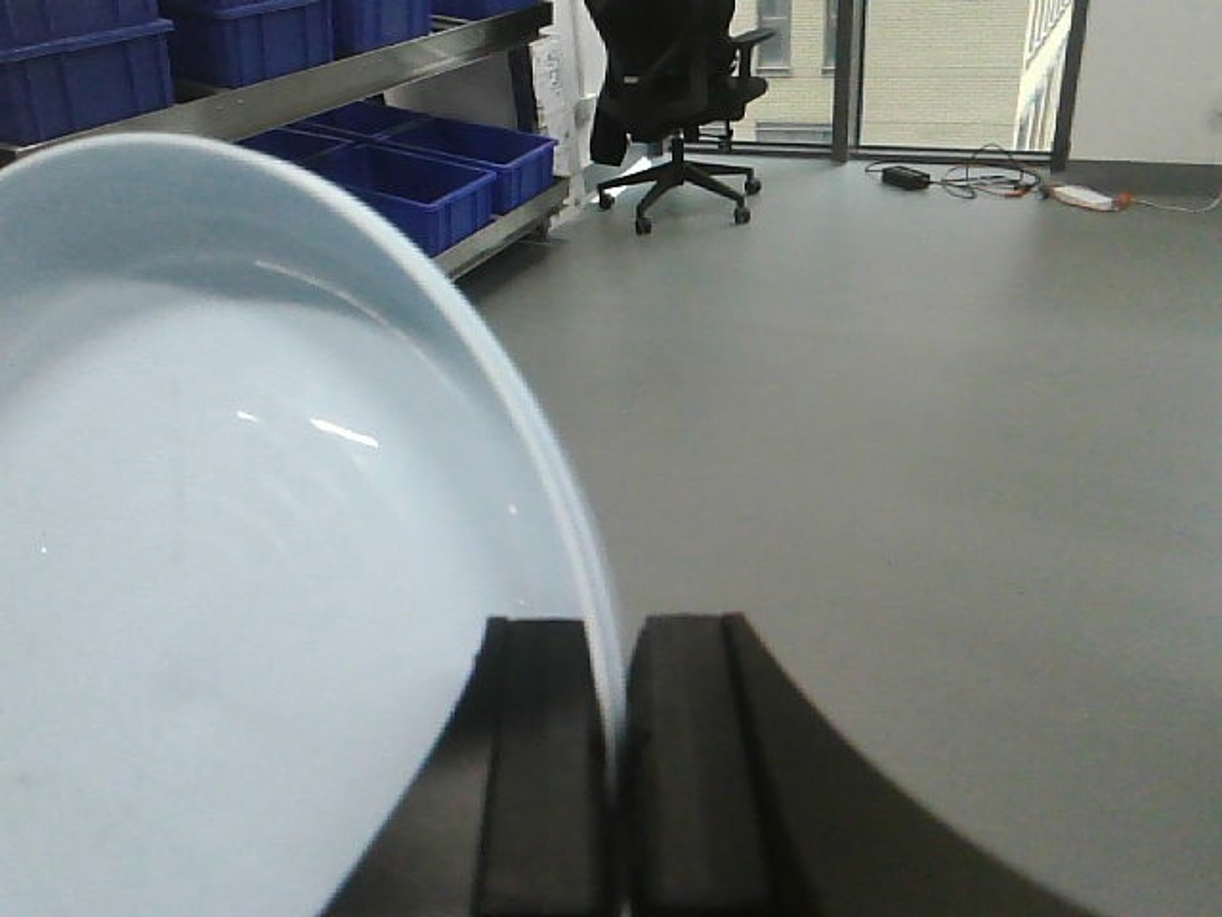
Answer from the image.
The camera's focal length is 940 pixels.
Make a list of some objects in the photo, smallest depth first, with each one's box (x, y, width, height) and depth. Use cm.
1. blue plastic crate: [0, 19, 174, 126], 152.6 cm
2. blue plastic crate: [162, 0, 172, 88], 185.9 cm
3. metal shelf rack: [0, 2, 567, 275], 187.7 cm
4. blue plastic crate: [307, 145, 188, 111], 252.3 cm
5. blue plastic crate: [388, 118, 170, 96], 290.5 cm
6. black office chair: [586, 0, 187, 235], 316.8 cm
7. white power strip: [1044, 185, 88, 27], 321.8 cm
8. black power adapter: [880, 166, 52, 25], 355.5 cm

